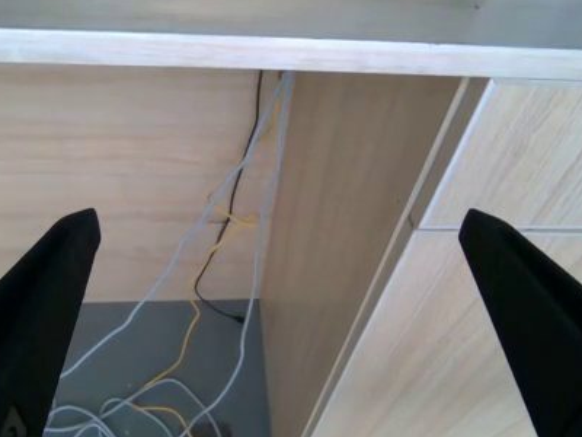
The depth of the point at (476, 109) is 0.30 m.
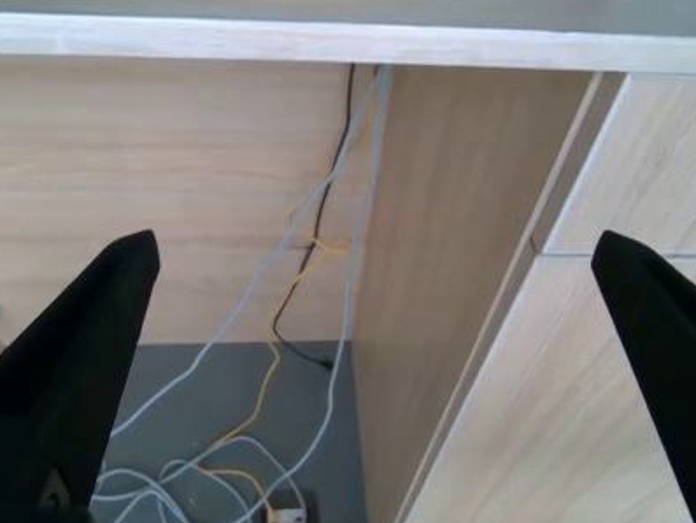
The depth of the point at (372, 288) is 0.95 m.
